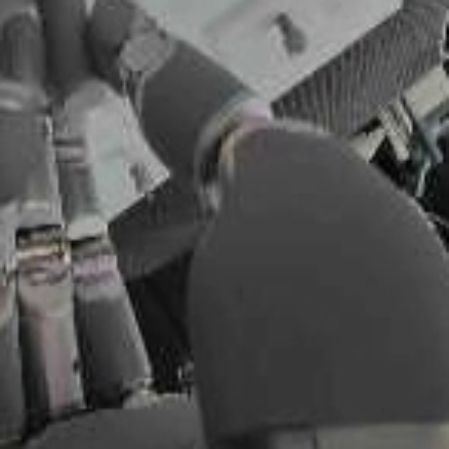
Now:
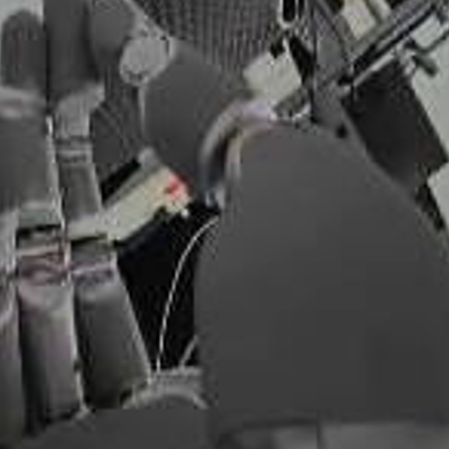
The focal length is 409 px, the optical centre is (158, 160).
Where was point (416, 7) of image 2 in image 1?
out of view
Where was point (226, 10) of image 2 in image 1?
[404, 49]
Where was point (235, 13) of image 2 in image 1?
[409, 49]
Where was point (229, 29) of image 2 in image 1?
[403, 60]
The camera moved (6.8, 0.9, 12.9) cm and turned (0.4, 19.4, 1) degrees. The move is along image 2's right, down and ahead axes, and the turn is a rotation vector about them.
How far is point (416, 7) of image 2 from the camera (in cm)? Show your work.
In image 1: out of view, so can't triangulate
Estimated depth ≈ 104.5 cm
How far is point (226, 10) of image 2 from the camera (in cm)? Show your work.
In image 1: (404, 49)
Lens distortion: too large to triangulate
Estimated depth ≈ 39.5 cm
